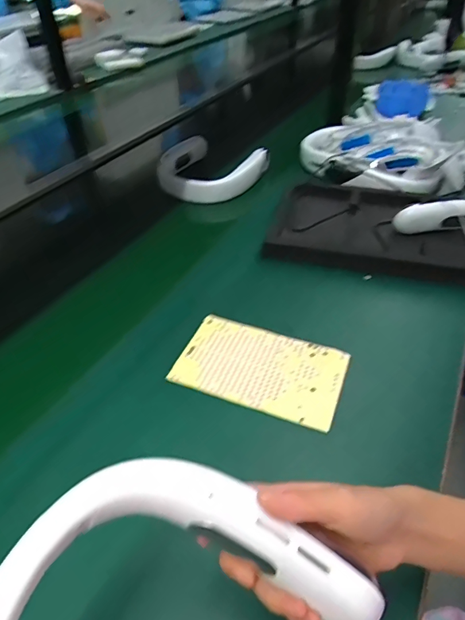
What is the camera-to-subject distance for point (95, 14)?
1779mm

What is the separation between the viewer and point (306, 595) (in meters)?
0.259

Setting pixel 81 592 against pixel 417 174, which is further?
pixel 417 174

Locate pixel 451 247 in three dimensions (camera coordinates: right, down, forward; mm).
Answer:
(320, -91, 635)

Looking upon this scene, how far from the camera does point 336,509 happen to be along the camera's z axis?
26.2 centimetres

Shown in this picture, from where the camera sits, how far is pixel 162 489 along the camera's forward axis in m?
0.244

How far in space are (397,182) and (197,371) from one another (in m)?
0.538

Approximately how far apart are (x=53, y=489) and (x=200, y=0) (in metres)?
2.731

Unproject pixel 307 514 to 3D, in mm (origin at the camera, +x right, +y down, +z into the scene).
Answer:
(44, 121, 258)

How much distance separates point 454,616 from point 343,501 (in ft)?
1.223

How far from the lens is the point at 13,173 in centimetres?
161.8

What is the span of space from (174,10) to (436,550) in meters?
2.532

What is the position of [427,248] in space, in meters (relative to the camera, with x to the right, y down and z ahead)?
(0.295, -0.092, 0.657)

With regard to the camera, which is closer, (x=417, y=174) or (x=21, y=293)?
(x=417, y=174)

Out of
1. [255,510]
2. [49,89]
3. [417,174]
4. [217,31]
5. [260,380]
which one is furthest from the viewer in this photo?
[217,31]

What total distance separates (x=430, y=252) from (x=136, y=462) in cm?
56.7

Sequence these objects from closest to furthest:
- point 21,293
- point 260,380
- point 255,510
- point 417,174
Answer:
point 255,510 < point 260,380 < point 417,174 < point 21,293

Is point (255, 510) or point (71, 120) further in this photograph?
point (71, 120)

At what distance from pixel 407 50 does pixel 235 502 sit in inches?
65.81

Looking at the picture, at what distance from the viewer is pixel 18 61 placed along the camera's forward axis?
4.632 ft

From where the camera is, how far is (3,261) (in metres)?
1.721

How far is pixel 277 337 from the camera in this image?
0.549 m

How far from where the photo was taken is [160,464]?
0.814 feet
